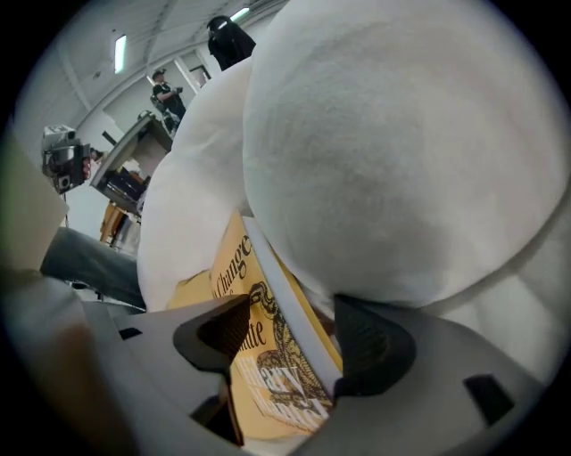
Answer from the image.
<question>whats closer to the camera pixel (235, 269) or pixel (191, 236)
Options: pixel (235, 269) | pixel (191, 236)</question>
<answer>pixel (235, 269)</answer>
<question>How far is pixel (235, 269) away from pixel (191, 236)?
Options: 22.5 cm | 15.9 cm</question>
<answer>15.9 cm</answer>
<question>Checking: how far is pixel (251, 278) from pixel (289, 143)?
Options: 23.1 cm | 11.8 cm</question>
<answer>11.8 cm</answer>
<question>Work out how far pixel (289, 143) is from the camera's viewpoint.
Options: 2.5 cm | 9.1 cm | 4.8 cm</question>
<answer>9.1 cm</answer>
